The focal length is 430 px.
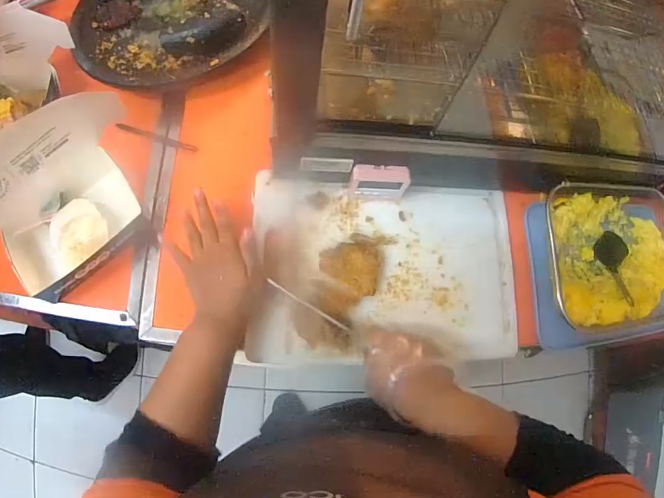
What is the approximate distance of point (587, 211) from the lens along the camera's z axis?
57.0 centimetres

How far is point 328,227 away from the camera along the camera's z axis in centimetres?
53.3

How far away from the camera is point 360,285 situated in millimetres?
524

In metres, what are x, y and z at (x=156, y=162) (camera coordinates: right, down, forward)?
(-0.241, -0.115, 0.547)

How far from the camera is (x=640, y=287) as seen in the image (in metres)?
0.54

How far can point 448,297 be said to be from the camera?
534 mm

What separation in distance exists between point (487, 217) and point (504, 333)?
0.531 feet

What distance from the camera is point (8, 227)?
1.424 ft

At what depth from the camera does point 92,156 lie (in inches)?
19.25

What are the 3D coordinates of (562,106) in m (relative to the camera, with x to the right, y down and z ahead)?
(0.390, -0.221, 0.615)

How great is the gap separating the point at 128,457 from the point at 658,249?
2.551ft

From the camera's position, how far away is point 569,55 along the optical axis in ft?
1.89

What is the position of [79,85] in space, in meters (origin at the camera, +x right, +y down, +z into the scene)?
(-0.377, -0.236, 0.527)

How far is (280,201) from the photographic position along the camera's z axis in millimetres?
538
